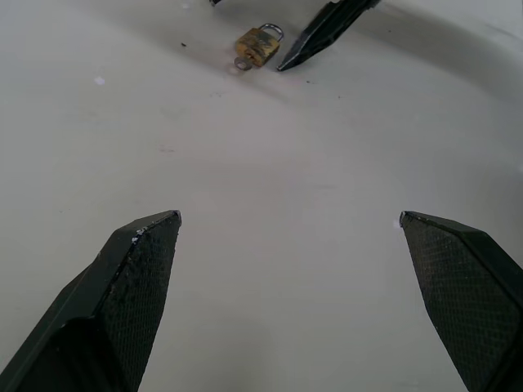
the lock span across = 2.3 centimetres
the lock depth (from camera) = 20.9 centimetres
